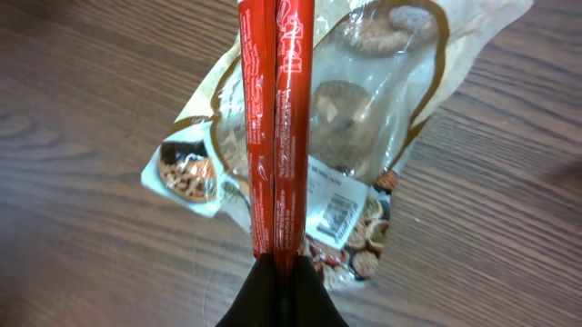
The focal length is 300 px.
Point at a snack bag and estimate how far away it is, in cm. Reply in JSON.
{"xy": [396, 46], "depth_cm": 15.4}
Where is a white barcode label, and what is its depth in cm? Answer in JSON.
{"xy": [336, 192], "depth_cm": 15.6}
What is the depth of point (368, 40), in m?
0.158
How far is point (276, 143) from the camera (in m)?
0.080
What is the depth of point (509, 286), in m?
0.166
